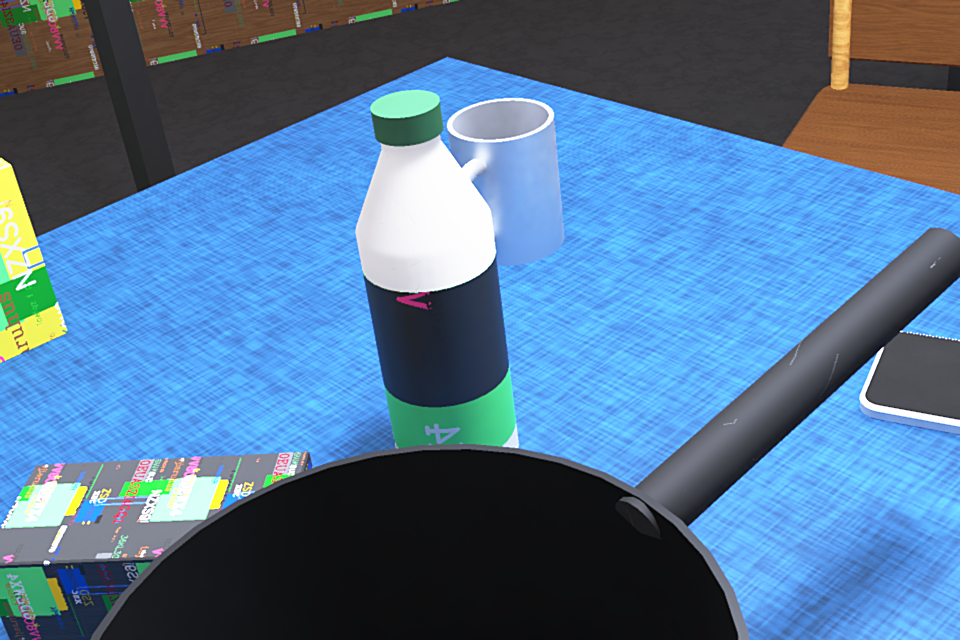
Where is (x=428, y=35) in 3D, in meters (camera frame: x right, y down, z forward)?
(-0.160, -0.884, 3.901)

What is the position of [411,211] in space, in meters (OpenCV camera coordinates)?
(-0.029, -0.047, 0.539)

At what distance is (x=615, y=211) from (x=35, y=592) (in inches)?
18.36

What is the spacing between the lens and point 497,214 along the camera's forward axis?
2.526 ft

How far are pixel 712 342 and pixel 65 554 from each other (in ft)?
1.187

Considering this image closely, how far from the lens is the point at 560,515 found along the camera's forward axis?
1.467 feet

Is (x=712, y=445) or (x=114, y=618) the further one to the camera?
(x=712, y=445)

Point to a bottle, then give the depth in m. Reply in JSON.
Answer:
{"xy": [433, 285], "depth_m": 0.549}

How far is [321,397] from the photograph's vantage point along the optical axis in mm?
688

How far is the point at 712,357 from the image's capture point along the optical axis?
2.227ft

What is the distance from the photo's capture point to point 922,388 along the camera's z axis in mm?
621

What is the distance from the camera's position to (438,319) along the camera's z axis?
55.8cm

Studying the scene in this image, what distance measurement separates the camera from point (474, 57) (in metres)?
3.691

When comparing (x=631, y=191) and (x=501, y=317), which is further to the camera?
(x=631, y=191)

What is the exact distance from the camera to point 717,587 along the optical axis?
380 mm

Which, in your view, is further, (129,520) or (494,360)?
(494,360)

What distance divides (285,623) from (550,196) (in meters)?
0.382

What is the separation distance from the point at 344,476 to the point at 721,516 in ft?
0.664
